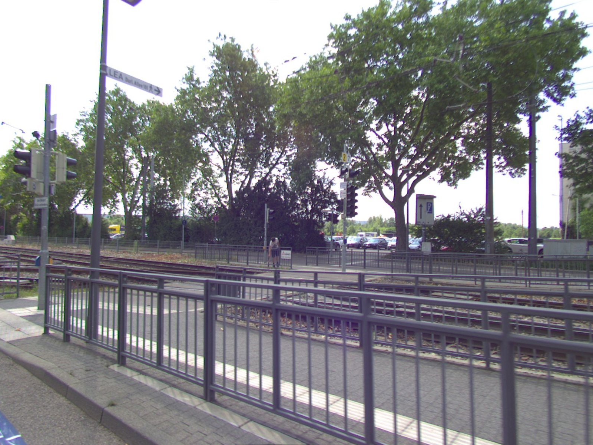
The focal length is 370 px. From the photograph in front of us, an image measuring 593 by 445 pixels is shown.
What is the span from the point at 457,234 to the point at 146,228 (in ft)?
114

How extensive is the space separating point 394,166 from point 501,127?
747cm

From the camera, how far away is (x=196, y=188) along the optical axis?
38868 millimetres

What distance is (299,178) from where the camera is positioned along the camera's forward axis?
89.8 ft

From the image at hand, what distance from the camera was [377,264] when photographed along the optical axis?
1695 cm

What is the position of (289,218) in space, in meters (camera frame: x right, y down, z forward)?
(-0.62, -0.36, 32.24)

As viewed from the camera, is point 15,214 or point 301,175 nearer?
point 301,175

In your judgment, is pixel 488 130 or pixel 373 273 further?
pixel 488 130

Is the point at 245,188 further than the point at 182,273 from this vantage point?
Yes

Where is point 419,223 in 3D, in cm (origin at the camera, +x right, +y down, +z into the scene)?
(833, 8, 2568)

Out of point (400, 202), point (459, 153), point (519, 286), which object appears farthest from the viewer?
point (459, 153)

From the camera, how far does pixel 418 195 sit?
24.6 metres

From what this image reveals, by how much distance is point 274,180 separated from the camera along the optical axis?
36.8 meters

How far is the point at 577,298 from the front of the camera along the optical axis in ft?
30.7

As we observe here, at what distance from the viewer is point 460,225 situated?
2507 centimetres

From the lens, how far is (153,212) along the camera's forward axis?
42.7 meters

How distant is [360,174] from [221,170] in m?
15.2

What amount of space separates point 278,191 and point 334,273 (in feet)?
67.5

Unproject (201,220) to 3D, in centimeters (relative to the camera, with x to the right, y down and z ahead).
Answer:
(-1042, -24, 3992)

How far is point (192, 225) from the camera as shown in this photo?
39392 mm

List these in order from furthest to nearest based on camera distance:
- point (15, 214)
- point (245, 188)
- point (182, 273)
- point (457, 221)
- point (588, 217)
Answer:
1. point (15, 214)
2. point (588, 217)
3. point (245, 188)
4. point (457, 221)
5. point (182, 273)

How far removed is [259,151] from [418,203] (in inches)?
617

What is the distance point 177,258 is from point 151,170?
41521mm
